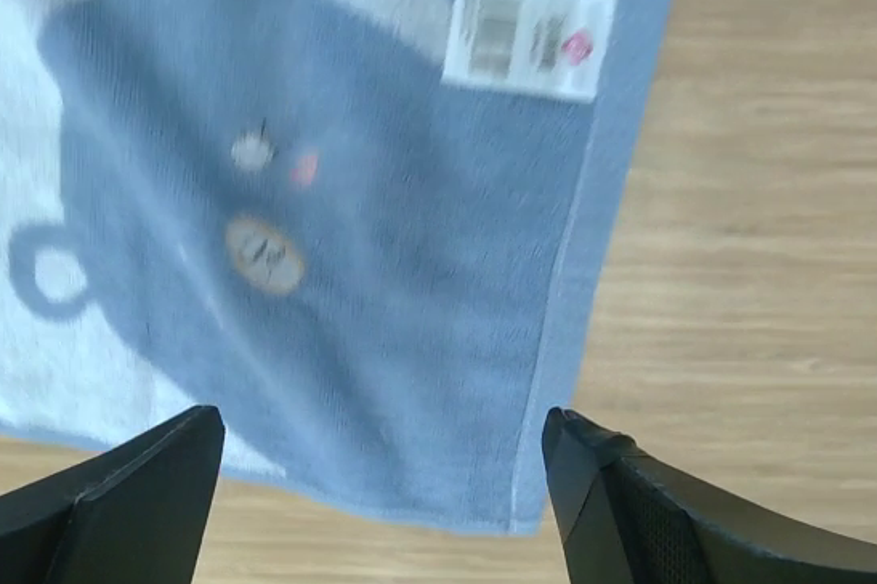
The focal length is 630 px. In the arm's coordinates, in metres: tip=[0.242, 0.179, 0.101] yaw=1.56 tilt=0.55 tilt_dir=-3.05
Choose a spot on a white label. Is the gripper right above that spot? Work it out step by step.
White label: at (521, 39)
Where the gripper would land: (398, 317)
Error right in the picture ≈ 0.039 m
Error up in the picture ≈ 0.094 m
Picture right, in the arm's axes = (cos(yaw), sin(yaw)) = (cos(1.56), sin(1.56)) = (0.011, 1.000)
Picture up, in the arm's axes = (-sin(yaw), cos(yaw)) = (-1.000, 0.011)
Move = error right · picture right + error up · picture up = 0.039 · (0.011, 1.000) + 0.094 · (-1.000, 0.011) = (-0.094, 0.040) m
New position = tip + move = (0.242, 0.179) + (-0.094, 0.040) = (0.148, 0.219) m
Distance to move = √((-0.094)² + 0.040²) = 0.102 m
Lined up (within 0.02 m)? 0.102 ≥ 0.02, so no
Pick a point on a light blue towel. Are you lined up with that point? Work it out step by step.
Light blue towel: at (175, 186)
Where the gripper would land: (398, 317)
Error right in the picture ≈ -0.080 m
Error up in the picture ≈ 0.047 m
Picture right, in the arm's axes = (cos(yaw), sin(yaw)) = (cos(1.56), sin(1.56)) = (0.011, 1.000)
Picture up, in the arm's axes = (-sin(yaw), cos(yaw)) = (-1.000, 0.011)
Move = error right · picture right + error up · picture up = -0.080 · (0.011, 1.000) + 0.047 · (-1.000, 0.011) = (-0.048, -0.079) m
New position = tip + move = (0.242, 0.179) + (-0.048, -0.079) = (0.194, 0.100) m
Distance to move = √((-0.048)² + (-0.079)²) = 0.092 m
Lined up (within 0.02 m)? 0.092 ≥ 0.02, so no
